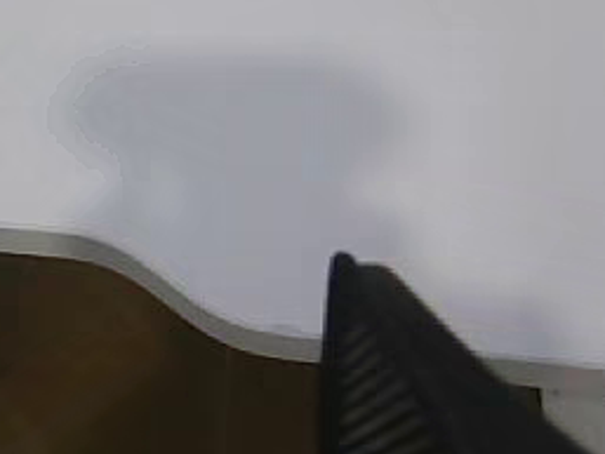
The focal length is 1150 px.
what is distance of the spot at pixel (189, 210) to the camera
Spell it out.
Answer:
fourteen inches
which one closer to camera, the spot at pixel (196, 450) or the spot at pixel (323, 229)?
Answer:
the spot at pixel (323, 229)
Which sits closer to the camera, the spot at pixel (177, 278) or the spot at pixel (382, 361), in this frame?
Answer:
the spot at pixel (382, 361)
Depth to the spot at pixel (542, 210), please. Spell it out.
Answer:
fourteen inches
